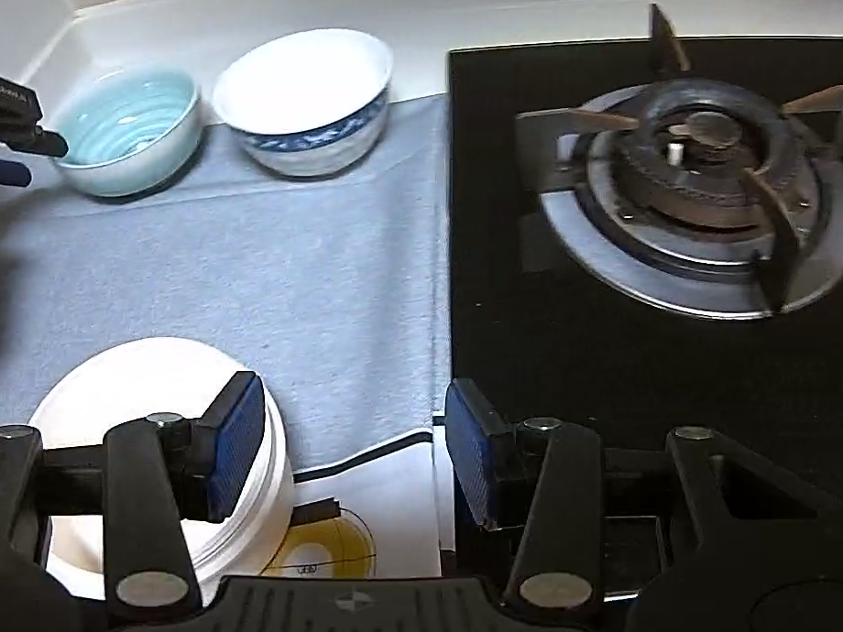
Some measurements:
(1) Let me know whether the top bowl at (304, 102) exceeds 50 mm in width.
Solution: Yes
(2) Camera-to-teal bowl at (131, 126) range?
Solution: About 495 mm
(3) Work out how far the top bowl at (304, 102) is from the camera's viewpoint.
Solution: About 468 mm
